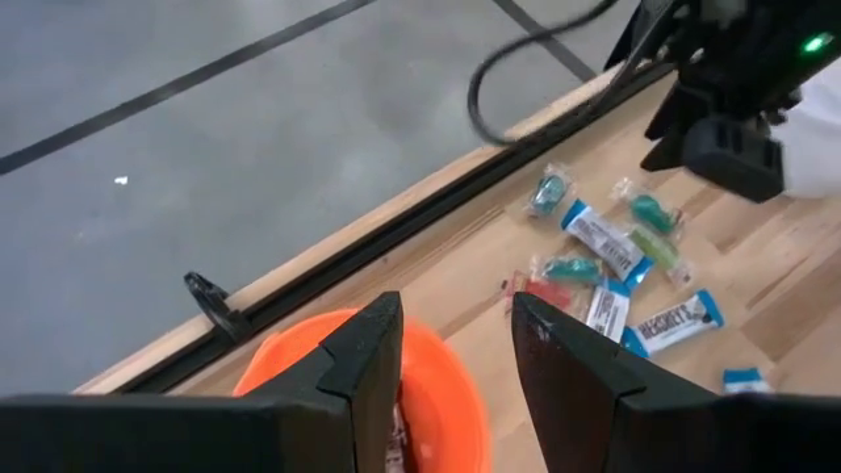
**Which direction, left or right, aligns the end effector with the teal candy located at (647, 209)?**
right

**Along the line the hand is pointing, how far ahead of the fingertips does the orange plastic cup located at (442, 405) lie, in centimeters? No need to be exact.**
11

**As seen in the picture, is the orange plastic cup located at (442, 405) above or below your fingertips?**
below

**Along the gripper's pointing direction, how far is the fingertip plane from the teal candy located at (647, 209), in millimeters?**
304

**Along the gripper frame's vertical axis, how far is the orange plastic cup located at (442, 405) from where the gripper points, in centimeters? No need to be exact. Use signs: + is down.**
13

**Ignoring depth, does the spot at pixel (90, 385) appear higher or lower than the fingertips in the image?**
lower

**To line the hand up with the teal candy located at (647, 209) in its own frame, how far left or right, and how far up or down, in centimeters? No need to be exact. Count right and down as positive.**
21, 6

